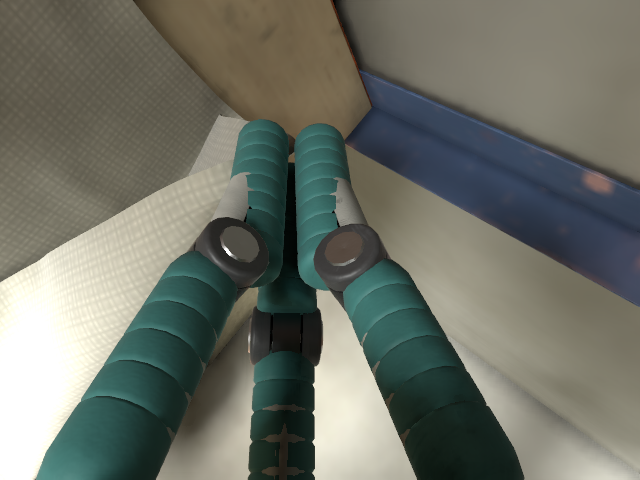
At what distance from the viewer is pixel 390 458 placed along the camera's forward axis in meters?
1.08

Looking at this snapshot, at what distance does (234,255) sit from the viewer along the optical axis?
87mm

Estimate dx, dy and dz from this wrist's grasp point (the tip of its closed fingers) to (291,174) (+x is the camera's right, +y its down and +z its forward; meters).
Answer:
(0.000, -0.001, 0.005)

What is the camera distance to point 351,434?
1135 mm

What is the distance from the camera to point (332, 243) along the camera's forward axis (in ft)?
0.31

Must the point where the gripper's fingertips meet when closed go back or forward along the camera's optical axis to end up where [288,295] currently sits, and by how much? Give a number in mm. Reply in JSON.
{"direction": "back", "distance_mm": 23}

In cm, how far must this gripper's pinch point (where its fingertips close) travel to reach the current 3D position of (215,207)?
2.8

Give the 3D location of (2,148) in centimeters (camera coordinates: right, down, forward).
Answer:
(-12.2, -3.5, 18.5)

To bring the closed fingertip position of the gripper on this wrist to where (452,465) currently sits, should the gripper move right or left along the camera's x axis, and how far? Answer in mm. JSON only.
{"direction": "right", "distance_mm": 25}

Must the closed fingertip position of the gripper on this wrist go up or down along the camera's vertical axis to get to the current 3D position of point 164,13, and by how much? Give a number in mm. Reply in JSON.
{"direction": "up", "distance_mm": 79}

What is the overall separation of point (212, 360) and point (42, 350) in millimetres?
1184

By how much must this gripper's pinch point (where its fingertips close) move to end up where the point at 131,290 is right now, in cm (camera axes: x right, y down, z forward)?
(-5.7, 3.4, 3.7)

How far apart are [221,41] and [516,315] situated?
48.7 centimetres

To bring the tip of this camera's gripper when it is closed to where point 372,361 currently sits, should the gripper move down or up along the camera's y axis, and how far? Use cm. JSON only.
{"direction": "down", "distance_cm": 3.7}

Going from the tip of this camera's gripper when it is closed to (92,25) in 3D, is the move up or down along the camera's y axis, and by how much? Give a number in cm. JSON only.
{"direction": "up", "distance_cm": 6.6}

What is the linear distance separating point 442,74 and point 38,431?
27.3cm

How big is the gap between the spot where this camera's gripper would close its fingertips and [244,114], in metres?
0.15

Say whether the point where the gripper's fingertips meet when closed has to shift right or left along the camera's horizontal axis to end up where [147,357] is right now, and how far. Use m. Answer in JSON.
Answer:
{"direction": "left", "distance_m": 0.017}

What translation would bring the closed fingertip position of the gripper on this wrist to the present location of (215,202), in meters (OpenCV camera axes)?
(-0.023, 0.006, 0.011)

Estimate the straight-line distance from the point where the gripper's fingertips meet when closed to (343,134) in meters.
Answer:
0.22
